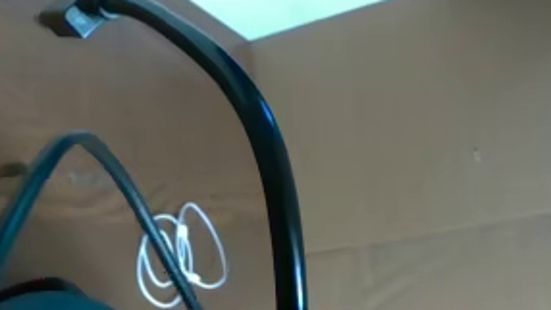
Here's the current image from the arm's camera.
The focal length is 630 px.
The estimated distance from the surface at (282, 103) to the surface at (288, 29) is 5.4 inches.
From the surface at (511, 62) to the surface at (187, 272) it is 23.9 inches.
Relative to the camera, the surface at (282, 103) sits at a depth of 45.1 inches.
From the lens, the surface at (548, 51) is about 38.4 inches away.
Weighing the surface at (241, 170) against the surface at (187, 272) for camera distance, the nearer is the surface at (187, 272).
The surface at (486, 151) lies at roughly 39.2 inches from the camera.
